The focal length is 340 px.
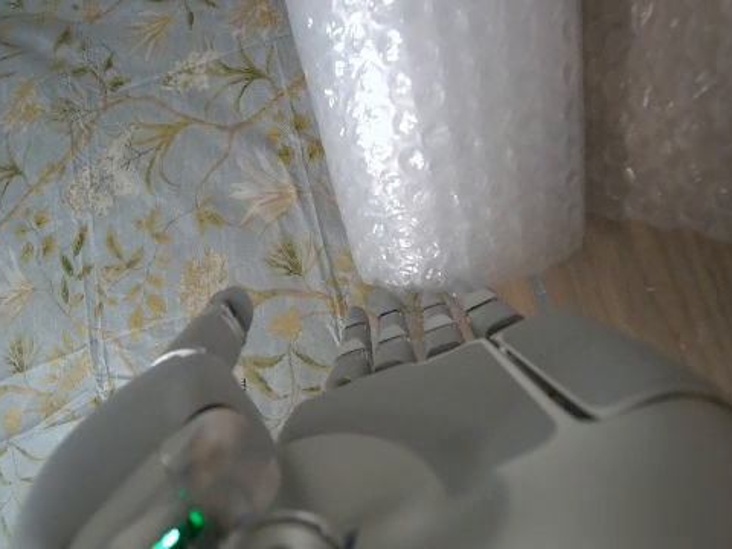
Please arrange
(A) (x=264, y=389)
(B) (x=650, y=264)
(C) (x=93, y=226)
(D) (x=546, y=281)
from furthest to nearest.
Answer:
(C) (x=93, y=226)
(A) (x=264, y=389)
(D) (x=546, y=281)
(B) (x=650, y=264)

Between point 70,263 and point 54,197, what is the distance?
0.377ft

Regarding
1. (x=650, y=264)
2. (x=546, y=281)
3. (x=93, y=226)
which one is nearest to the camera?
(x=650, y=264)

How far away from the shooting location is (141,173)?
498 mm

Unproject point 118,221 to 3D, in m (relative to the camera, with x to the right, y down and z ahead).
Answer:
(-0.369, -0.071, 0.482)

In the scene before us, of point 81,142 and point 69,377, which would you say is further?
point 81,142

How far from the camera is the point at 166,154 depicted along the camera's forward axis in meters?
0.504

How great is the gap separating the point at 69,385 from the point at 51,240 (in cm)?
21.2

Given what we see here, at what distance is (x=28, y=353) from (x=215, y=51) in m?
0.516

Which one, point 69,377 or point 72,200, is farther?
point 72,200

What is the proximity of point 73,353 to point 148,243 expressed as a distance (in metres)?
0.174

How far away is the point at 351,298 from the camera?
1.515 feet

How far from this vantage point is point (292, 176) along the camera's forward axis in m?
0.494

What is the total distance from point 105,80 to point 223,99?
0.738ft

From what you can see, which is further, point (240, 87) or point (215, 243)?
point (240, 87)

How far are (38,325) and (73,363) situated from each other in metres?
0.091

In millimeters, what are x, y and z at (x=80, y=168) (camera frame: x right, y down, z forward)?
(-454, -154, 512)

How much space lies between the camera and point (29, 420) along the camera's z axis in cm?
44.3

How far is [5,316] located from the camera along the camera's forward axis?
48.9 cm

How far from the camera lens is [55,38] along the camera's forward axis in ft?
1.965

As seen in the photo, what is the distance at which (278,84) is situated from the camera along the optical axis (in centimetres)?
52.9

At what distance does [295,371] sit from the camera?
0.433 metres

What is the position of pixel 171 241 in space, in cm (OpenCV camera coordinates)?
(-27.9, -4.3, 46.7)
